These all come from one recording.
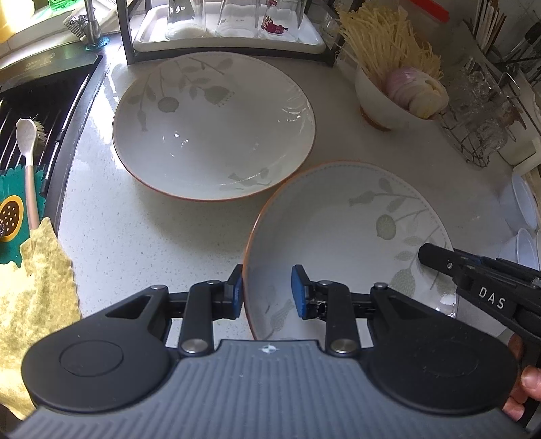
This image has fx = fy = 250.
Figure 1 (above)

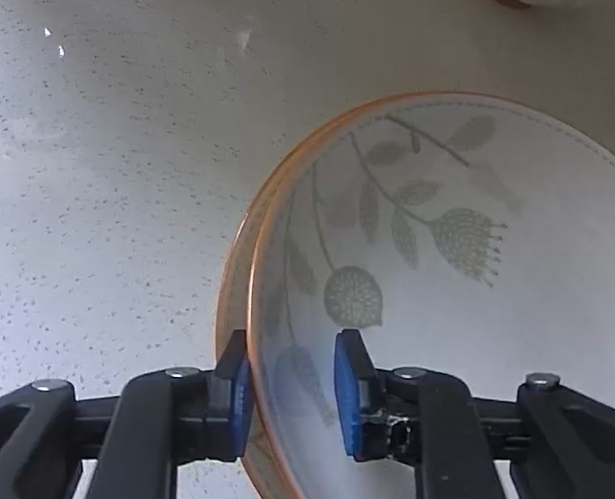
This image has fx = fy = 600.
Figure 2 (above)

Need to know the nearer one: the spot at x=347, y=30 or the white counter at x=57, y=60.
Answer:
The closer one is the white counter at x=57, y=60.
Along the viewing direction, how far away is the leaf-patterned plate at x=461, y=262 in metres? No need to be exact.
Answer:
0.20 m from the camera.
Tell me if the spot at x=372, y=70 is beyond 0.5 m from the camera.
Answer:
no
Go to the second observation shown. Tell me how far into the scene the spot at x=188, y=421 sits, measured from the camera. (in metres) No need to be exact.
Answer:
Around 0.10 m.
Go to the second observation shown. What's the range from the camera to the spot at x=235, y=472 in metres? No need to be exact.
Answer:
It's roughly 0.20 m from the lens.
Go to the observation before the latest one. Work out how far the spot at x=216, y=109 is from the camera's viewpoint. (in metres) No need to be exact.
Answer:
It's 0.25 m away.
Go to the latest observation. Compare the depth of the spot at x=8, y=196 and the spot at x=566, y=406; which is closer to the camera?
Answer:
It's the spot at x=566, y=406.
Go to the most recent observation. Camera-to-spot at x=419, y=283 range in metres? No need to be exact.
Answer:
Estimated at 0.20 m.
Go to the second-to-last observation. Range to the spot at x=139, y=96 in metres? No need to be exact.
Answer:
Roughly 0.21 m from the viewpoint.
